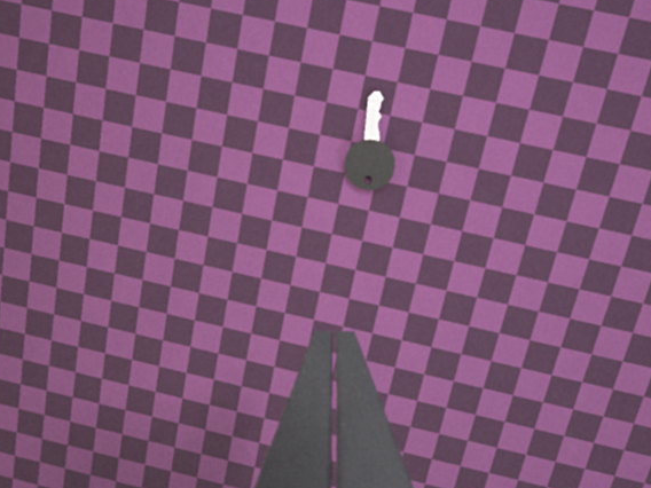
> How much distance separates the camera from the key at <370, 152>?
259 millimetres.
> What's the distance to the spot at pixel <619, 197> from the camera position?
252 millimetres.
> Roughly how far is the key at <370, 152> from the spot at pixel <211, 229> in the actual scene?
94 millimetres.
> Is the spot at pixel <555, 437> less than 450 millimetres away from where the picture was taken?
Yep.
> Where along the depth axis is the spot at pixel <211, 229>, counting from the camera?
280 millimetres.
